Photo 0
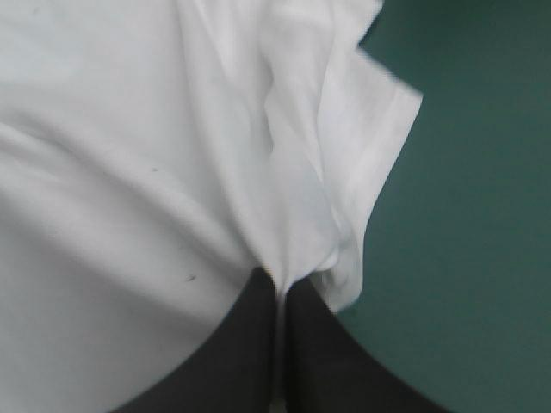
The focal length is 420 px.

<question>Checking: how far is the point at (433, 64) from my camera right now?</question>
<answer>306 millimetres.</answer>
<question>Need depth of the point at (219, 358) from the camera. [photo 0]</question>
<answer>75 millimetres.</answer>
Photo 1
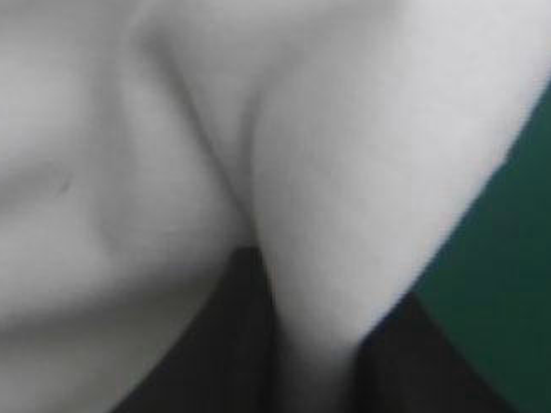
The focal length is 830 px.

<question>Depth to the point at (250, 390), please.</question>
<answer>88 millimetres.</answer>
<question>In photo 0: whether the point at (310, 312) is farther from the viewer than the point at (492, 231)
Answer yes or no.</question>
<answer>No.</answer>
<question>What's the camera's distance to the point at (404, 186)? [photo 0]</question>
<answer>287 millimetres.</answer>
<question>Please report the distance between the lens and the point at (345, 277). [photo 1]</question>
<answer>111 millimetres.</answer>
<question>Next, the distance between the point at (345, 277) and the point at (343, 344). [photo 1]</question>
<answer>8 millimetres.</answer>
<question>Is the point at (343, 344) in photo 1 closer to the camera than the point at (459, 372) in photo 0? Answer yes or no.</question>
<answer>Yes.</answer>
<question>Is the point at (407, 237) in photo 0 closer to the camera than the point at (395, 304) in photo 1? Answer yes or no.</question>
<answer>No.</answer>
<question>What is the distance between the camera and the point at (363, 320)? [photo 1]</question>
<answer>101 millimetres.</answer>
